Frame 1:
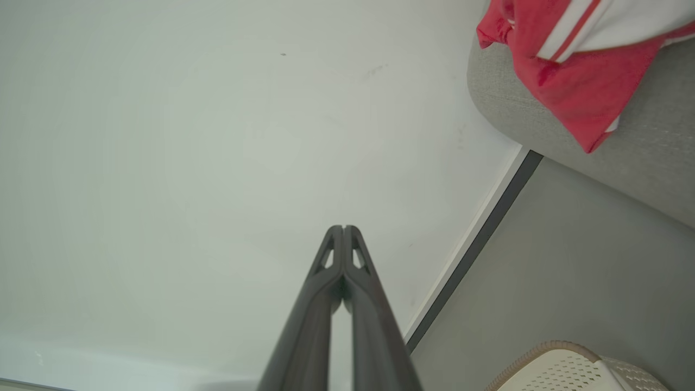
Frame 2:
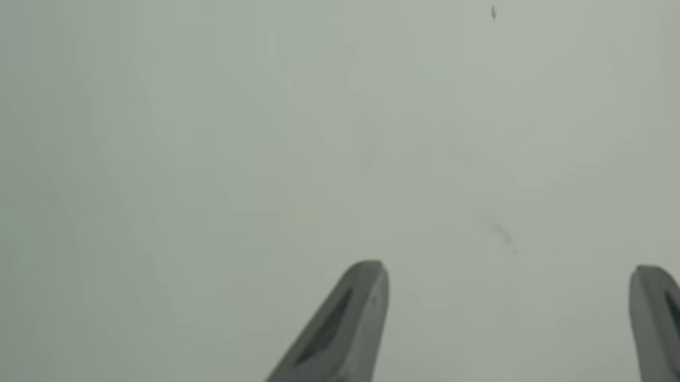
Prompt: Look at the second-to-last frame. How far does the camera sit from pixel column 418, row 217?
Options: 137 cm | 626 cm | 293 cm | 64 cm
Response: 64 cm

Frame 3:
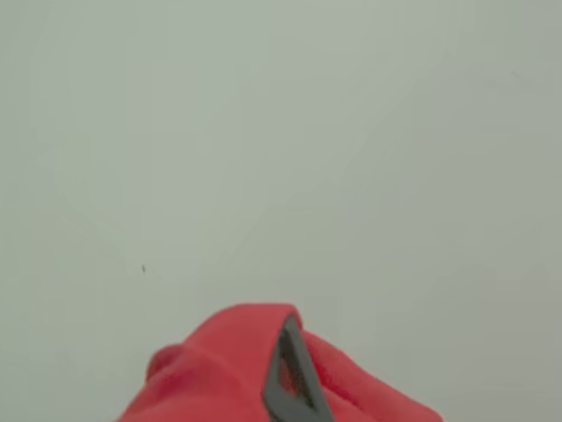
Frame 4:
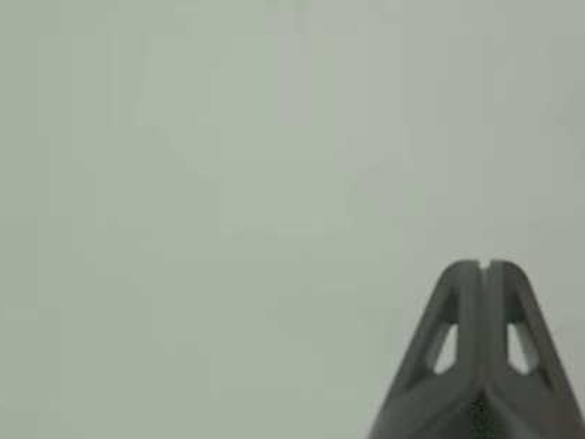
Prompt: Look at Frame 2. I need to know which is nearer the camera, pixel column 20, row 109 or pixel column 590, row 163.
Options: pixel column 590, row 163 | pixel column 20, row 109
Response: pixel column 590, row 163

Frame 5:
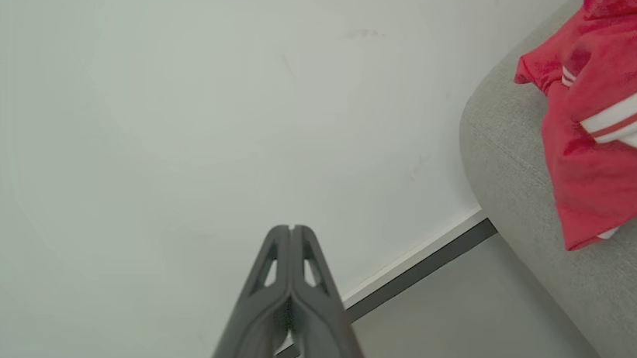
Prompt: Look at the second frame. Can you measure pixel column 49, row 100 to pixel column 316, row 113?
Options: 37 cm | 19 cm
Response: 19 cm

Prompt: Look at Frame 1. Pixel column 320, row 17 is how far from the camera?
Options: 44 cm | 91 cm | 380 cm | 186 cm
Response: 44 cm

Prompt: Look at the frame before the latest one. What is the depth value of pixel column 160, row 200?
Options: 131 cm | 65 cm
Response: 65 cm

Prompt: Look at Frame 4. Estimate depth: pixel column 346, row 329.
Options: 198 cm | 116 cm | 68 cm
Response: 68 cm

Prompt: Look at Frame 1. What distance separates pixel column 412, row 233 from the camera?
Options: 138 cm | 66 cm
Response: 66 cm

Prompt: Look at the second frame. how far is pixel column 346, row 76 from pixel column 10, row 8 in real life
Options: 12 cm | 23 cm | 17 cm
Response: 23 cm

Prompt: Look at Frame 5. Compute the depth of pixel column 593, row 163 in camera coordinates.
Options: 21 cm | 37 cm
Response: 21 cm

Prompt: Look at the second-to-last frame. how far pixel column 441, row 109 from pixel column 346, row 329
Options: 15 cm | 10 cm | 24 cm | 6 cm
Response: 24 cm

